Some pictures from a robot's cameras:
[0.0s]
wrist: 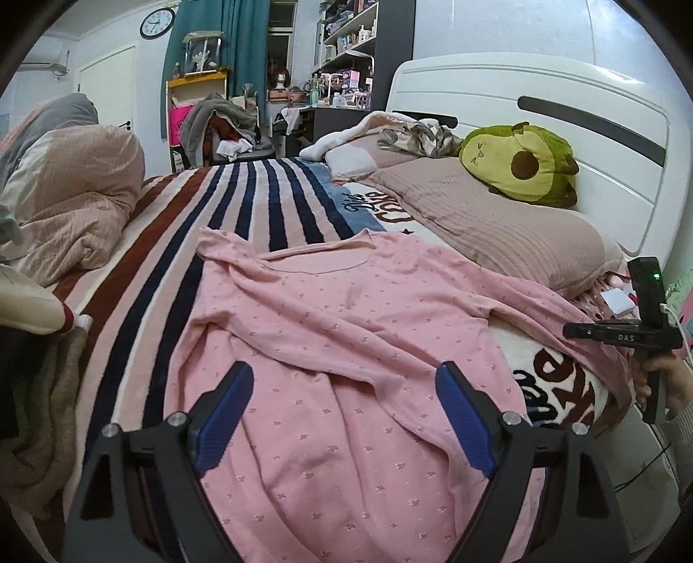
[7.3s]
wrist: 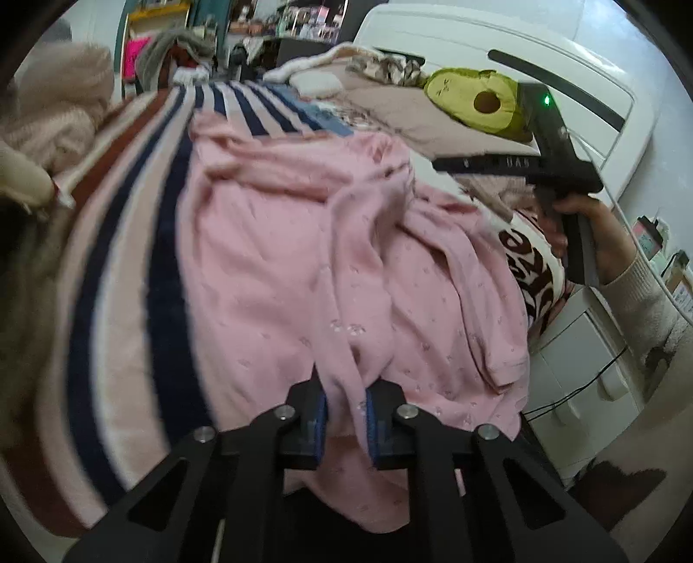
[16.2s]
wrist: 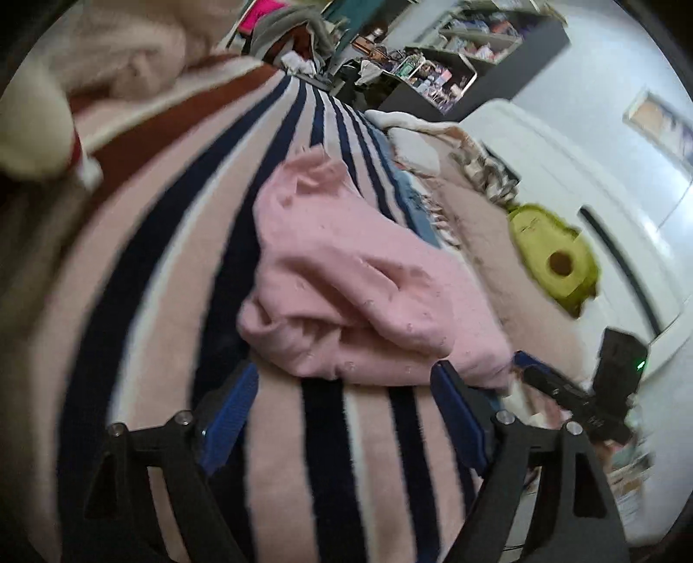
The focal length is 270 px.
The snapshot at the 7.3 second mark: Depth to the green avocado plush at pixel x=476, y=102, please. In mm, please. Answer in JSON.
{"answer_mm": 540}
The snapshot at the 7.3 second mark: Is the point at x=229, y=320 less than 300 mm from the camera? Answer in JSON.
{"answer": true}
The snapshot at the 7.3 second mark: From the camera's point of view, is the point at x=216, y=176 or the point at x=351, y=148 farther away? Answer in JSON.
{"answer": "point at x=351, y=148"}
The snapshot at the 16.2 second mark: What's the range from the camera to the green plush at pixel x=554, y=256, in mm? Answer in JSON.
{"answer_mm": 577}
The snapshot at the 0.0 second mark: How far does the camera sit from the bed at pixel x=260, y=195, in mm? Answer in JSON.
{"answer_mm": 671}
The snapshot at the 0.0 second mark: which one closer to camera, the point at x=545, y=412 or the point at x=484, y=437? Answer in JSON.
{"answer": "point at x=484, y=437"}
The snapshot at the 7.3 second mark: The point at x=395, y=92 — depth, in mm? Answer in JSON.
{"answer_mm": 635}
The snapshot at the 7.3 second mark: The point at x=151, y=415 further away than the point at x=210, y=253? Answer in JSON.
{"answer": false}
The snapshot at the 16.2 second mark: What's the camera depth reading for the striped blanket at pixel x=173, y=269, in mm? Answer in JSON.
{"answer_mm": 145}
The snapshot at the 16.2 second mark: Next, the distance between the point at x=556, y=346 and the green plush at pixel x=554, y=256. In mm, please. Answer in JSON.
{"answer_mm": 352}
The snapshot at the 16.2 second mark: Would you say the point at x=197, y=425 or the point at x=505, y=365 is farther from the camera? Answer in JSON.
{"answer": "point at x=505, y=365"}
